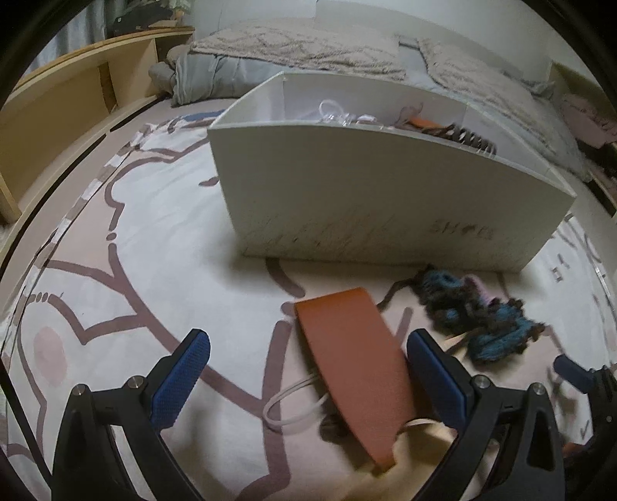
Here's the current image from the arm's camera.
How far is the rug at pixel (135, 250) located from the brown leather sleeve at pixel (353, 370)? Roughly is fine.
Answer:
The distance is about 208 millimeters.
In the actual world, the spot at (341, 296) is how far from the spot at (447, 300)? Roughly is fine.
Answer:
They're about 78 millimeters apart.
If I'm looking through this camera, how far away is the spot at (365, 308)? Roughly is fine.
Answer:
130 millimeters from the camera.
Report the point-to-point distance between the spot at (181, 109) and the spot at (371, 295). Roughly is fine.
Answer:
Approximately 669 millimeters.
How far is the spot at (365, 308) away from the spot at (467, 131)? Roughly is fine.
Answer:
My estimate is 215 millimeters.
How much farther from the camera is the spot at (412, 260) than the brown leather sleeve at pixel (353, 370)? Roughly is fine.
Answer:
My estimate is 74 millimeters.
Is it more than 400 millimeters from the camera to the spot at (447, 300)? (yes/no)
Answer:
No.
